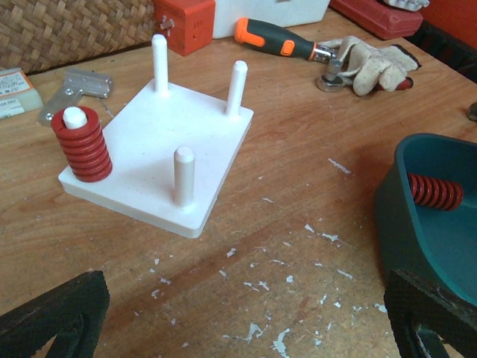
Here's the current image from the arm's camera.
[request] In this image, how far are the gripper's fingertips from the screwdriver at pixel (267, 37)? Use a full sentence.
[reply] Distance from the claw tips to the screwdriver at pixel (267, 37) is estimated at 39.2 cm.
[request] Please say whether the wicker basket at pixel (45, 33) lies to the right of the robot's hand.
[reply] No.
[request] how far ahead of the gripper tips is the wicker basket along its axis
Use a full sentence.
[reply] Measured along the approach axis, the fingertips are short of the wicker basket by 25.3 cm.
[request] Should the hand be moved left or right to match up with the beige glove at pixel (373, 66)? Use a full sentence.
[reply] With respect to the fingers, the beige glove at pixel (373, 66) is located on the right.
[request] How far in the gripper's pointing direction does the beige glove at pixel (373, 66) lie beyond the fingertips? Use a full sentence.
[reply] To be level with the beige glove at pixel (373, 66), the gripper must still advance 34.2 cm.
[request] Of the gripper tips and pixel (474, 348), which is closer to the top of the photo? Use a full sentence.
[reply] The gripper tips are closer to the top edge than pixel (474, 348).
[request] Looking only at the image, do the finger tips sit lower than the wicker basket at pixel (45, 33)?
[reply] Yes.
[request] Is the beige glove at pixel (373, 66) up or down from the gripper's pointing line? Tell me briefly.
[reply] The gripper should go up.
